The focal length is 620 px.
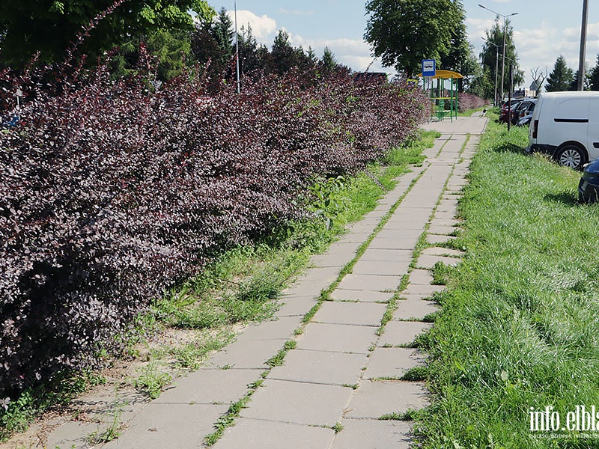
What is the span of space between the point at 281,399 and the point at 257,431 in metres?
0.38

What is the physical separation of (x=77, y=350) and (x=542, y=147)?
14.7m

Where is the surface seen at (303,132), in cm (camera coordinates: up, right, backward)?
(125, 6, -834)

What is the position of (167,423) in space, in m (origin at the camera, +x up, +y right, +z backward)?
(-1.11, -0.73, -3.45)

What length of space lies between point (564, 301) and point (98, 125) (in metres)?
3.69

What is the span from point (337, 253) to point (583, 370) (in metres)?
3.85

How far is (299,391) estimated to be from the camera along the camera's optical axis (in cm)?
374

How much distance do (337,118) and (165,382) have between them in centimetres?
741

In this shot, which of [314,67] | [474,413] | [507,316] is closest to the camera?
[474,413]

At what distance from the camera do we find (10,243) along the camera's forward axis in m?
3.34

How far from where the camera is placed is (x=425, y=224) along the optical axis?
8.49m

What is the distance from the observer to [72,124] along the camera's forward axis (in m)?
3.90

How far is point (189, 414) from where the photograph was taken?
11.6ft

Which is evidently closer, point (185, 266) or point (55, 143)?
point (55, 143)

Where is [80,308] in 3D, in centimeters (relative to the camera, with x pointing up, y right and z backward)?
(-48, -124, -354)

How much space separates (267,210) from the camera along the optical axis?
667 cm

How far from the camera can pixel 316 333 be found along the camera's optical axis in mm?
4709

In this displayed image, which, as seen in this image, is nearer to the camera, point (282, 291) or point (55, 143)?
point (55, 143)

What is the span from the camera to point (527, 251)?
21.0ft

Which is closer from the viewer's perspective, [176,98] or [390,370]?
[390,370]

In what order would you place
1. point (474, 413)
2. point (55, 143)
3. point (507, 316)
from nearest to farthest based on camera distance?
point (474, 413), point (55, 143), point (507, 316)

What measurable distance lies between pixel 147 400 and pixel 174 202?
1.66 m

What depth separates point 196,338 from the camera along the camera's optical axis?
4.74 metres
